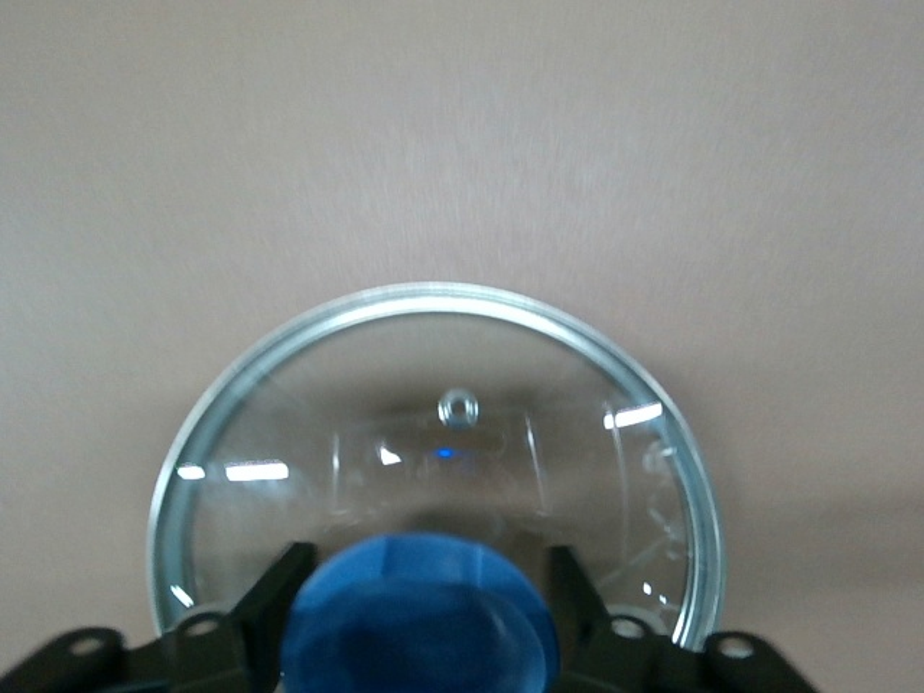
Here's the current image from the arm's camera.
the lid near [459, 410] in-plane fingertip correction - Right 0.008 m and up 0.043 m
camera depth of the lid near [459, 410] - 0.173 m
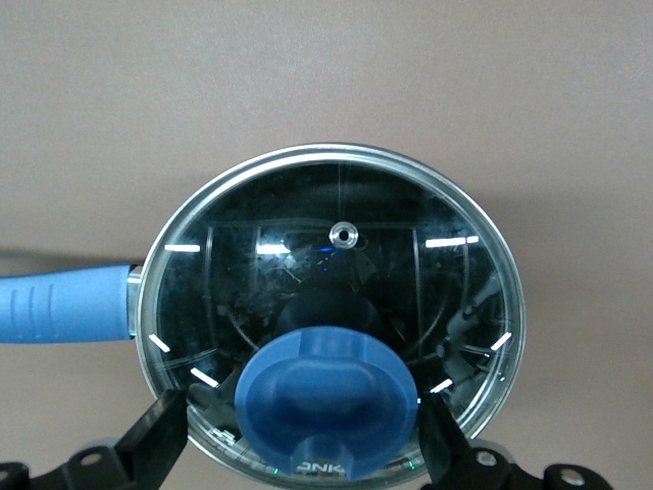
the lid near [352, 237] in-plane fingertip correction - Right 0.020 m and up 0.067 m
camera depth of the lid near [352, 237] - 0.164 m
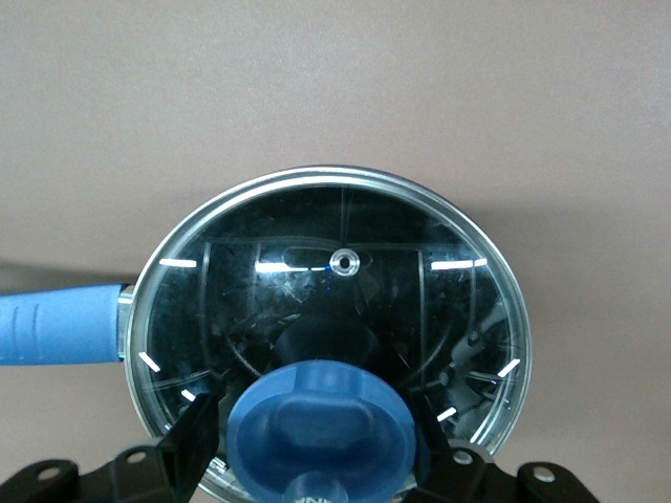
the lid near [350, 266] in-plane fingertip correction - Right 0.015 m and up 0.059 m
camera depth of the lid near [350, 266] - 0.158 m
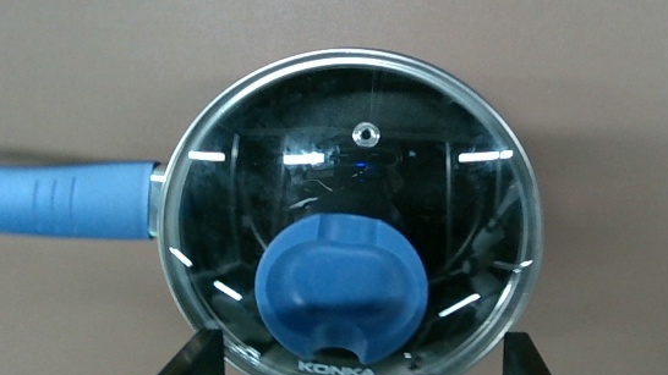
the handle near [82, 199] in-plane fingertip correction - Left 0.132 m and up 0.040 m
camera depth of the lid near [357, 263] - 0.172 m
